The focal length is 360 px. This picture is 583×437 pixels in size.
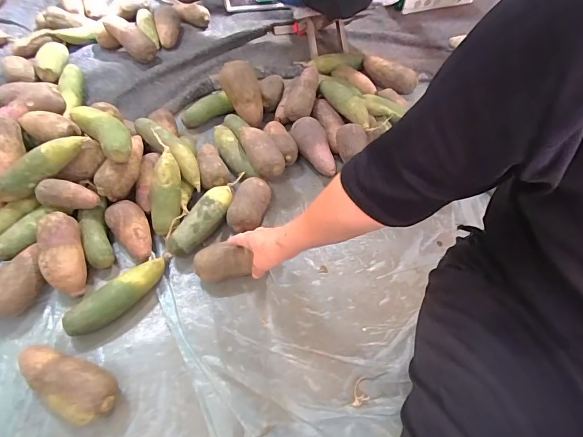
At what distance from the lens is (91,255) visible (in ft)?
2.23

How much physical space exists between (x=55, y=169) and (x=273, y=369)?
562mm

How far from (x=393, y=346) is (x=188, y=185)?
520mm

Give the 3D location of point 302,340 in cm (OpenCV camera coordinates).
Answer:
(2.0, 21.8, 64.7)

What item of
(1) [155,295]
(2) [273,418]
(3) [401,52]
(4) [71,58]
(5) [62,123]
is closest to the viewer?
(2) [273,418]

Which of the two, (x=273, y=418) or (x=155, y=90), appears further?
(x=155, y=90)

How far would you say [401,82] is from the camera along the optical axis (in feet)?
3.54

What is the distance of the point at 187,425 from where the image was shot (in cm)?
56.0

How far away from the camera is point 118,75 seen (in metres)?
1.08

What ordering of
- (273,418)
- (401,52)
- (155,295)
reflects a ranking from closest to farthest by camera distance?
(273,418)
(155,295)
(401,52)

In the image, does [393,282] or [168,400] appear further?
[393,282]

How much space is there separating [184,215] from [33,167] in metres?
0.28

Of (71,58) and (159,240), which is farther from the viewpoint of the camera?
(71,58)

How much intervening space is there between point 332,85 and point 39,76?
2.539 feet

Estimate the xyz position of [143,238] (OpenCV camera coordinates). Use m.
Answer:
(-0.286, 0.038, 0.698)

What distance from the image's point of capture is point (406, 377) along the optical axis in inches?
24.38

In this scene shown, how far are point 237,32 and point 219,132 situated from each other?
0.52 meters

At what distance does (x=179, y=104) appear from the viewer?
982 mm

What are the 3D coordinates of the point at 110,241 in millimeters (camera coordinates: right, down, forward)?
(-370, 47, 742)

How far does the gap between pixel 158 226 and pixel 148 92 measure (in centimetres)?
49.4

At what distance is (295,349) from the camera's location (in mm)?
635

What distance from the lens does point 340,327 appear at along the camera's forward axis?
66.8cm

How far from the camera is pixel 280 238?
1.705 ft
